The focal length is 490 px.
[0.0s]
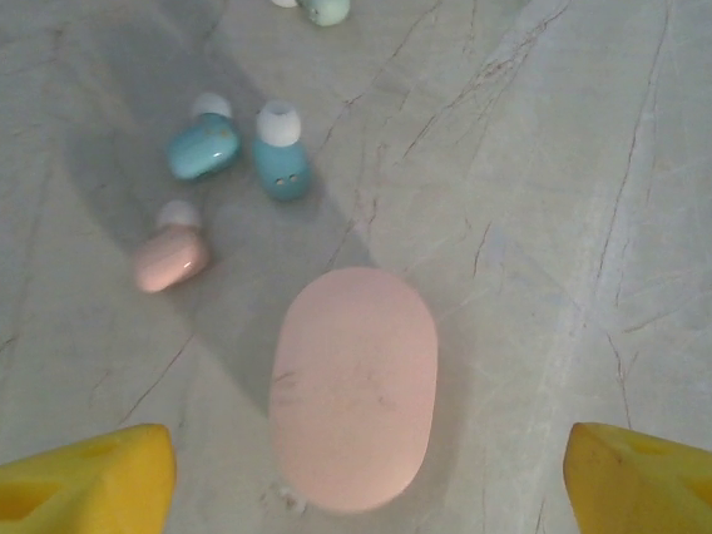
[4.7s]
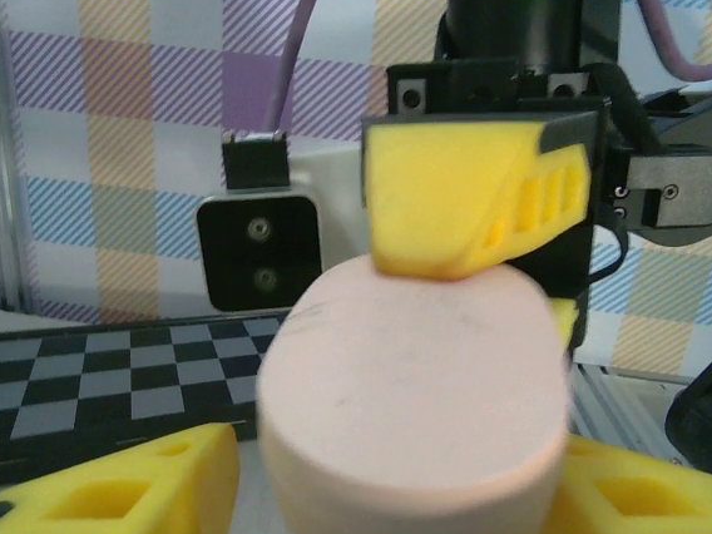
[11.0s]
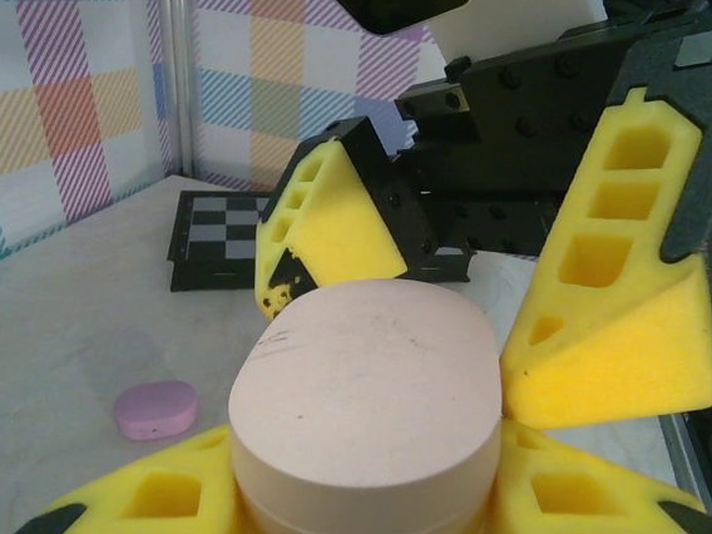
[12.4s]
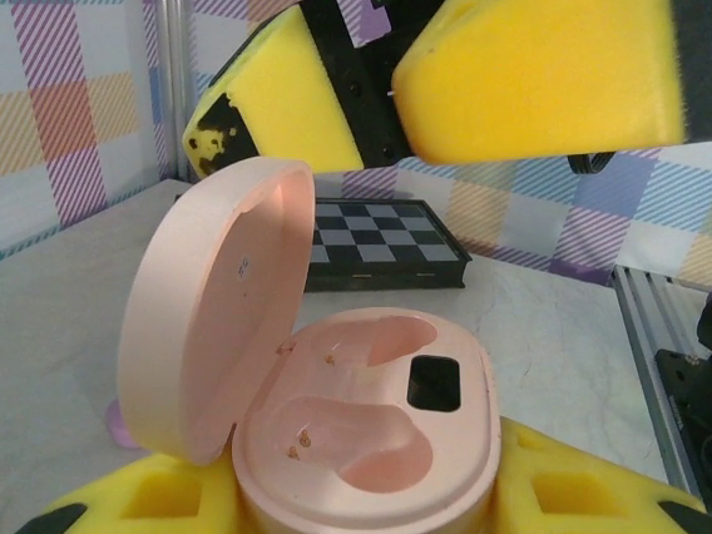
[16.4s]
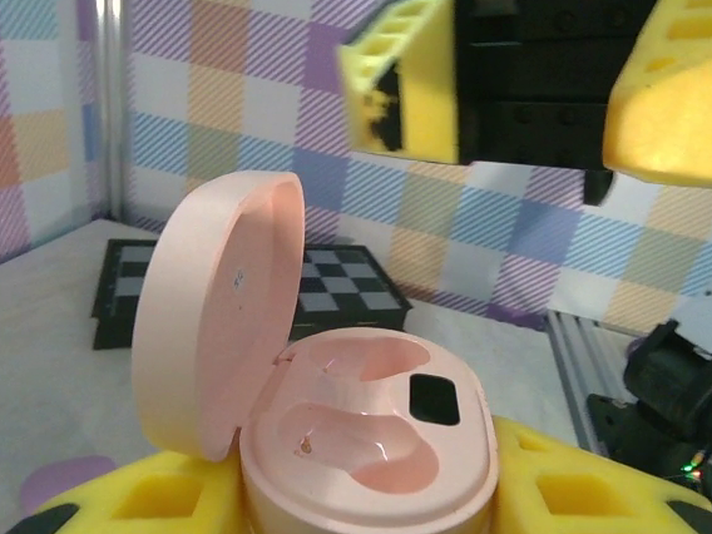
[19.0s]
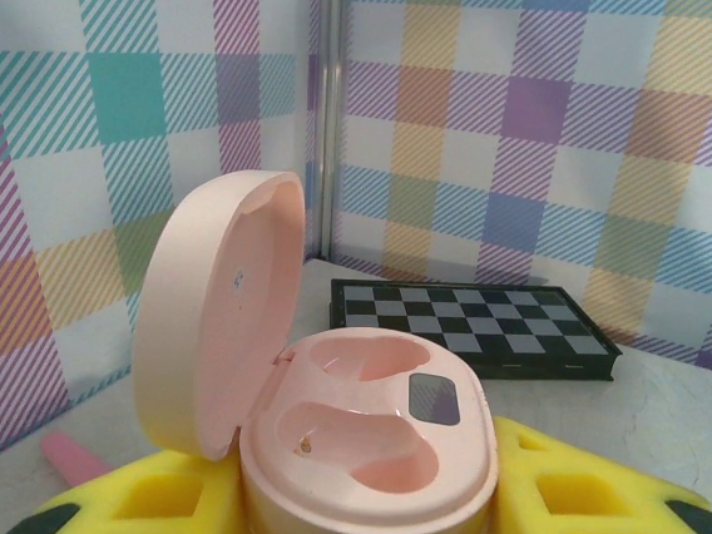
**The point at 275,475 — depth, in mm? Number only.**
64

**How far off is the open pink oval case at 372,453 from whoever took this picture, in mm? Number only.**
72

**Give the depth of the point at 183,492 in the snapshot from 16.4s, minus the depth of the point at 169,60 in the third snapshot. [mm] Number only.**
-712

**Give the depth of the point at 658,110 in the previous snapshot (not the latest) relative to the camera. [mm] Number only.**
93

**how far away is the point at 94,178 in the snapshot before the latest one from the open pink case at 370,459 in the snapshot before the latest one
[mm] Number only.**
855

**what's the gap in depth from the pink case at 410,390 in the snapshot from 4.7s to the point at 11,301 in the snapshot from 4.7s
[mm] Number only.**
623

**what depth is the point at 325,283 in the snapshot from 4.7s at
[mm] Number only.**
80

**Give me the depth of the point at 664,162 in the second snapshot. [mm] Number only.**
194

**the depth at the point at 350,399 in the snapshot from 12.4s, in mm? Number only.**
74

